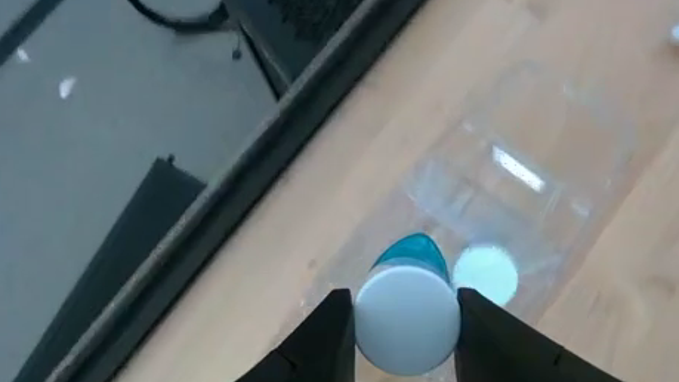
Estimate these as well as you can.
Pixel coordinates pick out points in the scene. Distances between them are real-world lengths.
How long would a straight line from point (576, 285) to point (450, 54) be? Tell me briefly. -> Close to 14.2 cm.
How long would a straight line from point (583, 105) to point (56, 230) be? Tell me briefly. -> Close to 120.3 cm.
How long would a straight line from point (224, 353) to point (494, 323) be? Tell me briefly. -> Close to 19.4 cm.
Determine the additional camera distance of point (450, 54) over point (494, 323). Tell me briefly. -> My estimate is 19.1 cm.
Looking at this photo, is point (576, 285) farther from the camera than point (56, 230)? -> no
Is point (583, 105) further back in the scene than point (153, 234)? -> no
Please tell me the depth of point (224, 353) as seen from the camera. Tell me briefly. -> Roughly 24.5 cm.
